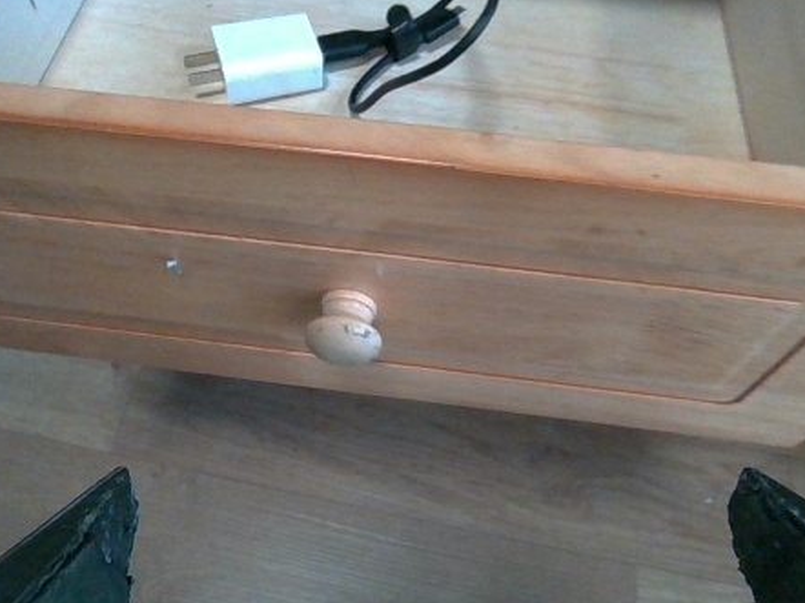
### Should a centred tool travel towards or away from the left side of the frame to grab the charger at (270, 57)?
towards

### If the gripper moved sideways into the charger at (270, 57), which side of the gripper, right or left, would lead into the contact, as the camera sees it?
left

### Counting pixel rows from the top of the image, which of the knob at (345, 332) or the charger at (270, 57) has the higher row index?
the knob

